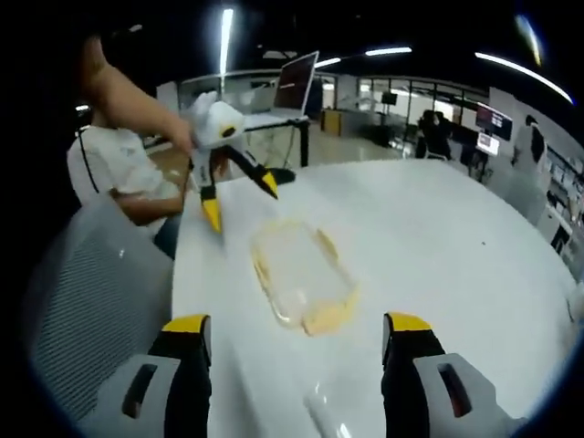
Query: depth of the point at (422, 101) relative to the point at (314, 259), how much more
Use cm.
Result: 293.0
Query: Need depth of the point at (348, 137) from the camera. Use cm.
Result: 413.5
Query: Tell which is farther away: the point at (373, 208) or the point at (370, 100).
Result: point at (370, 100)
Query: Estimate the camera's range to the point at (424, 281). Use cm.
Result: 23.1
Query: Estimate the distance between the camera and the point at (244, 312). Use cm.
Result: 20.8
